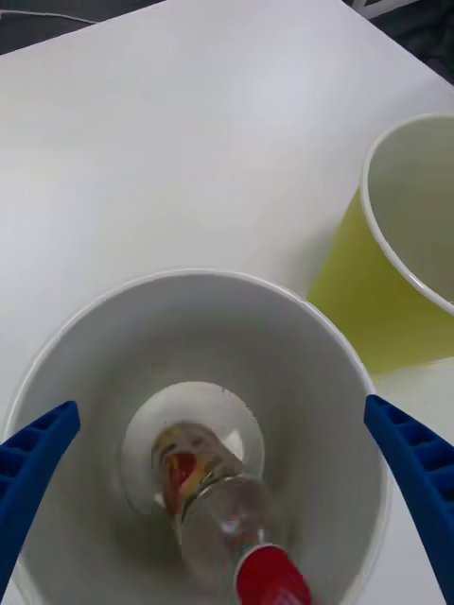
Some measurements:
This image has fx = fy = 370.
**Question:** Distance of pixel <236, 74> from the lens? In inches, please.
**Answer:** 24.7 inches

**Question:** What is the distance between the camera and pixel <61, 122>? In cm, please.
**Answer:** 55.2 centimetres

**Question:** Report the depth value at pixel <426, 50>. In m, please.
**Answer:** 2.181 metres

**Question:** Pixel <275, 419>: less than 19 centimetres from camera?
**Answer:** Nope

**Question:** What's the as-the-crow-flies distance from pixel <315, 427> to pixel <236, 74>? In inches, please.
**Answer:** 23.6 inches

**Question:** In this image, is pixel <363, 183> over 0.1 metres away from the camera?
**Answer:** Yep

